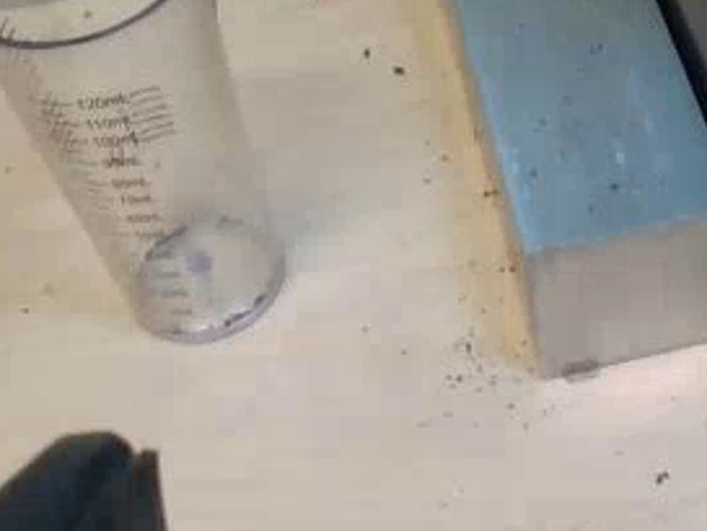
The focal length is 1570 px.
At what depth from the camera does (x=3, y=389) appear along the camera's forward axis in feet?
1.35

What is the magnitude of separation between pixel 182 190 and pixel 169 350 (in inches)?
2.04

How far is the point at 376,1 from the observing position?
47.8 centimetres

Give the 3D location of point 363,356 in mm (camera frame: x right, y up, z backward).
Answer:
(3, -23, -398)

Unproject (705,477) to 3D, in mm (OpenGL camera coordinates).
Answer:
(81, -49, -359)

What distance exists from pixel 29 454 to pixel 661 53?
0.18 meters

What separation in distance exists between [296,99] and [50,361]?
10.3 cm

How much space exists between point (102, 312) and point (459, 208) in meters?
0.10

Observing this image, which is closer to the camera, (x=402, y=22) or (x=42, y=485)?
(x=42, y=485)

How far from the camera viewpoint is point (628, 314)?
365mm

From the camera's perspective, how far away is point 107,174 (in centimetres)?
36.4

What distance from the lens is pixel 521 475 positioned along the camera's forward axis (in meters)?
0.37

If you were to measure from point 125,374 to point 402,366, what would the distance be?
0.231 feet

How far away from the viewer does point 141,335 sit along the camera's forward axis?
1.361ft

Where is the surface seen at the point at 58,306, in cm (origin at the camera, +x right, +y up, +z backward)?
(-7.7, -1.1, -42.6)

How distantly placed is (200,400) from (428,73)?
4.73 inches

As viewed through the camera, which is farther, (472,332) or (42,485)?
(472,332)

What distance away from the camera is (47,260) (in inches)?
17.15

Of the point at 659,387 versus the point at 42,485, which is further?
the point at 659,387

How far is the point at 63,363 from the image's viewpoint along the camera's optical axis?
1.357 feet

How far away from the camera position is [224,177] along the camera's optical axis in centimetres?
38.2
